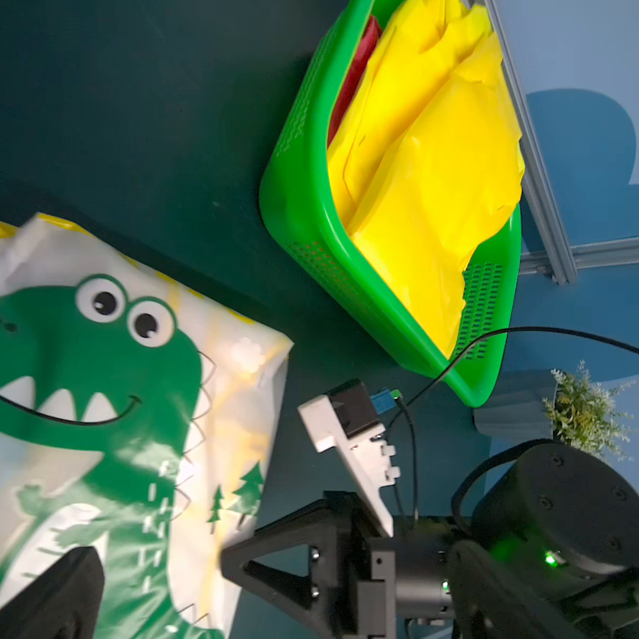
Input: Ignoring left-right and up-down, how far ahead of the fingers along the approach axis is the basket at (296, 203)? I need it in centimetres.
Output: 18.0
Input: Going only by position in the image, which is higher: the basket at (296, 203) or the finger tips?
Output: the basket at (296, 203)
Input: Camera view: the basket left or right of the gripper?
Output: right
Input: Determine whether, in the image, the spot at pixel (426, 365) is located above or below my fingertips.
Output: above
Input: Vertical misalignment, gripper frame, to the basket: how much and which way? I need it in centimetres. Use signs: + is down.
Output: -5.3
